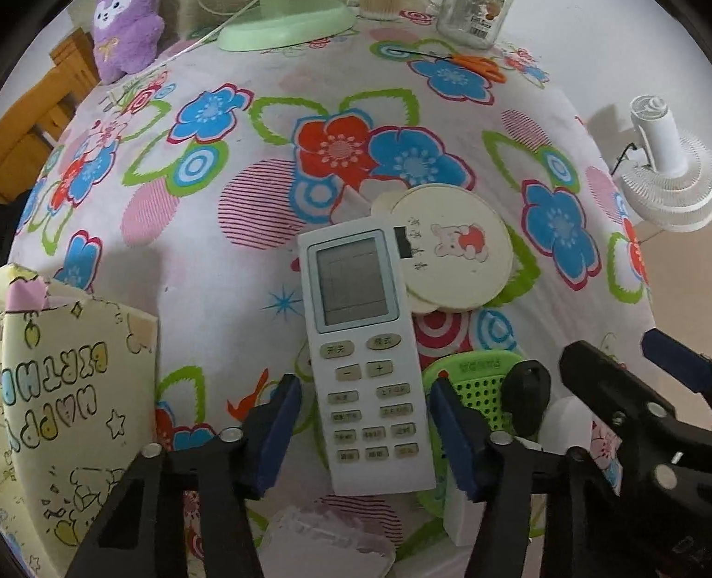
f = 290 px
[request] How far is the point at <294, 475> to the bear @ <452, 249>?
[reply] about 138 millimeters
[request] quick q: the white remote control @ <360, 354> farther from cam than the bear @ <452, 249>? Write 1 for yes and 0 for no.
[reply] 0
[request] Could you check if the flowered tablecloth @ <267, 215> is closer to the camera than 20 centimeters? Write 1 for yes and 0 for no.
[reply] 1
